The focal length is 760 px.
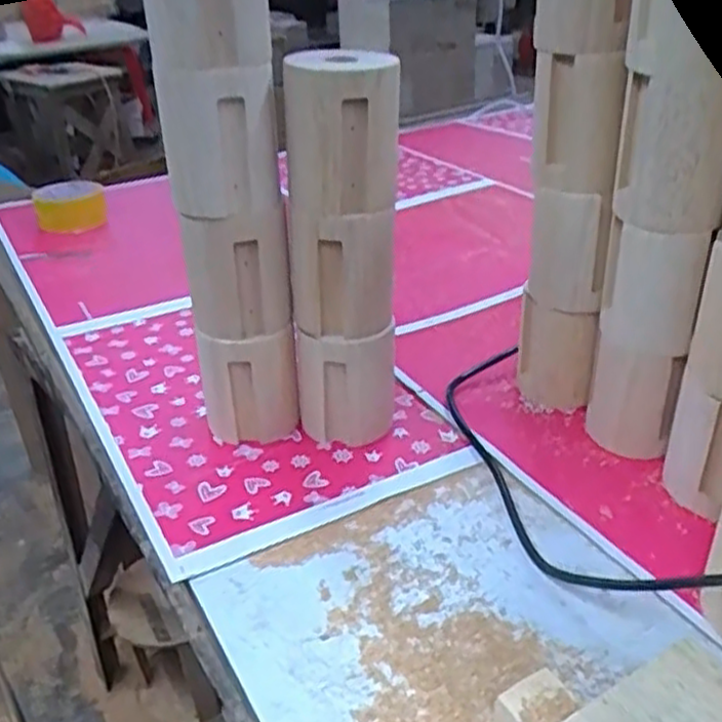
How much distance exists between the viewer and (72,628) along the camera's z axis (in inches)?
53.26

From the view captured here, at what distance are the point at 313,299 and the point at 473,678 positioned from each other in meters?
0.296

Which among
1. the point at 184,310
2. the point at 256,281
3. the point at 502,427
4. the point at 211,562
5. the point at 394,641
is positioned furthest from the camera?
the point at 184,310

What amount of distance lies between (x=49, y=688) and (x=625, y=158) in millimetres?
1203

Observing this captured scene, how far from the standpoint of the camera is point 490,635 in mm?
469

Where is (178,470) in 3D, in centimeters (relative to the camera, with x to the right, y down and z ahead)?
(-14.6, 8.8, 61.3)

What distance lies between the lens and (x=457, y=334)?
82.3 centimetres

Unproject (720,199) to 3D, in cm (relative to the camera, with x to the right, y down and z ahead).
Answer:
(23.8, -10.7, 50.5)

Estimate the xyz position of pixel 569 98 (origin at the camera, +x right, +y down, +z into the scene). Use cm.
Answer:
(15.6, -19.6, 57.0)

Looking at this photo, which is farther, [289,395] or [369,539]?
[289,395]

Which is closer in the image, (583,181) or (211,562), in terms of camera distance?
(211,562)

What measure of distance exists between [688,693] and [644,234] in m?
0.293

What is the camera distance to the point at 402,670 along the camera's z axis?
1.471 feet

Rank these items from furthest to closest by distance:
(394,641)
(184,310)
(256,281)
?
(184,310) > (256,281) > (394,641)

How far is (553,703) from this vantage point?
15.71 inches

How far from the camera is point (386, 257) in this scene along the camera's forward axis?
0.582 m

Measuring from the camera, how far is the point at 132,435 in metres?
0.655

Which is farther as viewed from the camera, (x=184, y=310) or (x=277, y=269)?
(x=184, y=310)

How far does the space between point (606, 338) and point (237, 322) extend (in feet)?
0.952

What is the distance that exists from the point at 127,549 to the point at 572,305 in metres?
0.761

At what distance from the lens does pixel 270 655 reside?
1.499ft

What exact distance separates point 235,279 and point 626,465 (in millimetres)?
345

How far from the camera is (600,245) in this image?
1.944 feet
